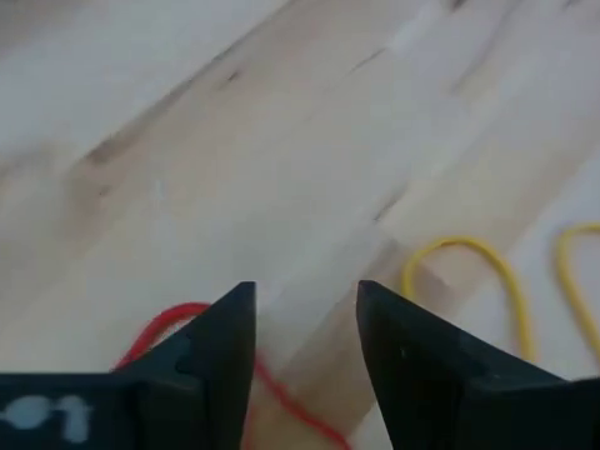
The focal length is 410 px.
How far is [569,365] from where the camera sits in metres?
0.128

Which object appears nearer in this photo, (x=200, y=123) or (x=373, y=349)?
(x=373, y=349)

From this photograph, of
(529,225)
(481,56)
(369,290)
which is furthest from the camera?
(481,56)

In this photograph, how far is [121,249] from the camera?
13.4cm

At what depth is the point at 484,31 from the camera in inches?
6.85

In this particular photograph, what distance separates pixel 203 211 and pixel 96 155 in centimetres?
4.7

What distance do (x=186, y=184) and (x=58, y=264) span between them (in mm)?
51

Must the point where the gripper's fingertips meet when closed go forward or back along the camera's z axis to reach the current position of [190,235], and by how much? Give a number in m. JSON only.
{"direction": "forward", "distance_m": 0.027}

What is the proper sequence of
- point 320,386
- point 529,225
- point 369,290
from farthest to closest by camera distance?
point 529,225 → point 320,386 → point 369,290

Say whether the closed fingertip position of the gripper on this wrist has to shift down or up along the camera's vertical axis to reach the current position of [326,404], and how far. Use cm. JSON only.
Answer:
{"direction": "down", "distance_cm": 3.3}

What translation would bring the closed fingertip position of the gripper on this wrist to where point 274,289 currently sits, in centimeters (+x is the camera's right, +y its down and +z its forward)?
(-1.1, 0.1, 2.2)

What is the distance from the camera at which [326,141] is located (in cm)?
15.2

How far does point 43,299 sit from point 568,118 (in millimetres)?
200

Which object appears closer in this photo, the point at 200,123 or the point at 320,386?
the point at 320,386

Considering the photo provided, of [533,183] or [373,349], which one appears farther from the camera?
[533,183]

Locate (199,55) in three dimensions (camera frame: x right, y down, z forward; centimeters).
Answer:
(-4.1, -6.9, 16.4)

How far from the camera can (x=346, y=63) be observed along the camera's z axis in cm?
16.5

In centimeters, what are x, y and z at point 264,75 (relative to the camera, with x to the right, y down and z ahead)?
(-1.4, -6.0, 16.2)

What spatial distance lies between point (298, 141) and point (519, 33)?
0.350ft

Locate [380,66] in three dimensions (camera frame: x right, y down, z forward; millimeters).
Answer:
(32, -64, 165)

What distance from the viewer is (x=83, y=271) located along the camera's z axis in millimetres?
130

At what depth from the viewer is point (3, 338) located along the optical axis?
4.79 inches

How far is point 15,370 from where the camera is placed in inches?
4.69

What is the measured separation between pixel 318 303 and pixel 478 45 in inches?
4.97

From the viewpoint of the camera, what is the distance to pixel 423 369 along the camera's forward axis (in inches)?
2.83

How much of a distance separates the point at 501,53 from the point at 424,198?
0.076 m

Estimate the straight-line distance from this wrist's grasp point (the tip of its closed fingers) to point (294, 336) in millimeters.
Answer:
23
